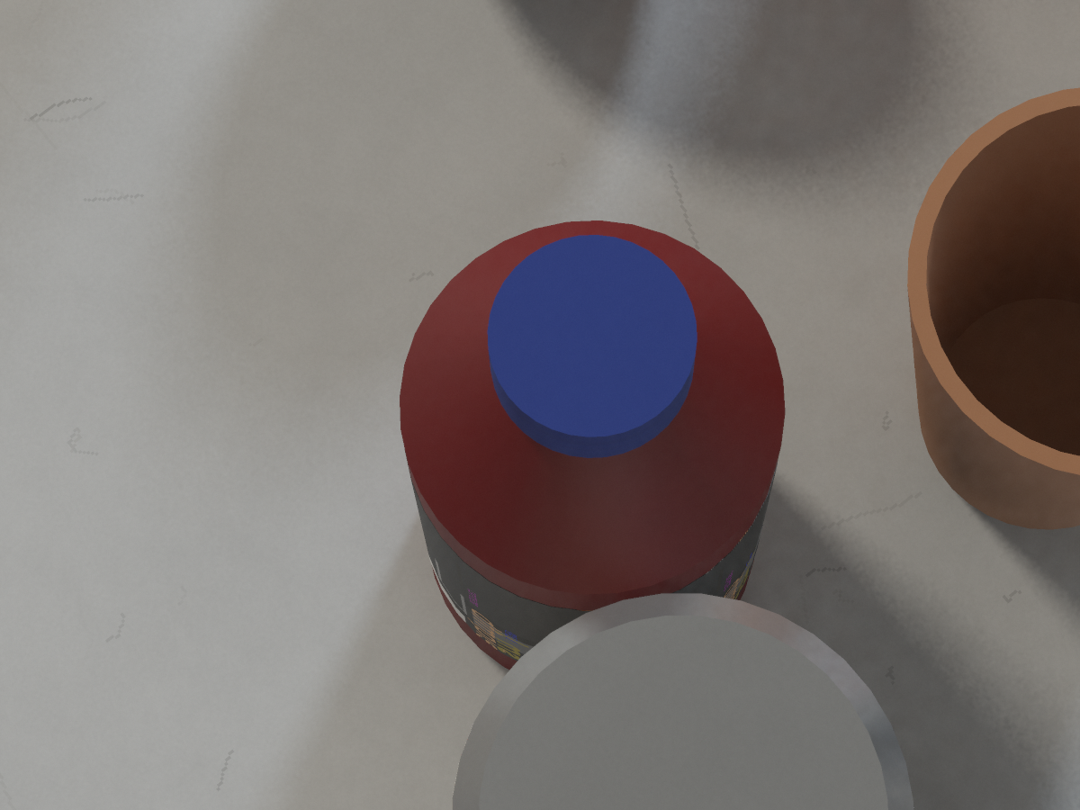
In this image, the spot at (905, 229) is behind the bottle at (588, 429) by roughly 14.6 cm.
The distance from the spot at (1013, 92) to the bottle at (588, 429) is 18.4 cm.
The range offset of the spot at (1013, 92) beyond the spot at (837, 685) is 15.0 cm.
